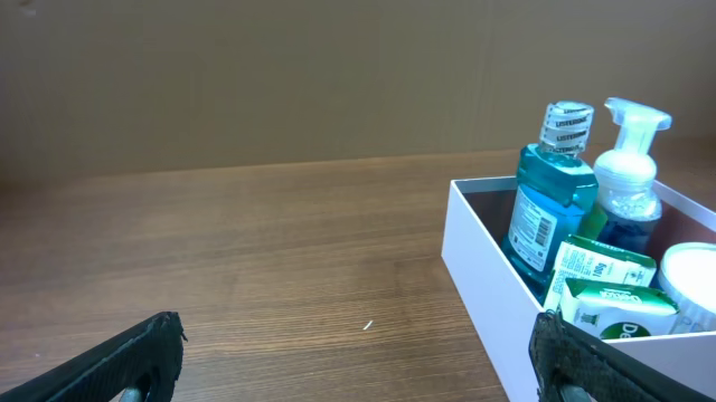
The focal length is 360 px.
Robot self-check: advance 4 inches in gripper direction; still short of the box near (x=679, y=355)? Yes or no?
no
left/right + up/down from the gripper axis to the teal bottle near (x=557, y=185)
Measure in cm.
right by 15.0 centimetres; down by 3.6 centimetres
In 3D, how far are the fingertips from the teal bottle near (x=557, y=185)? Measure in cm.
approximately 23.6 centimetres
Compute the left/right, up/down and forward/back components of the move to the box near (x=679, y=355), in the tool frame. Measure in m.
right by 0.176 metres; down by 0.090 metres; forward by 0.069 metres
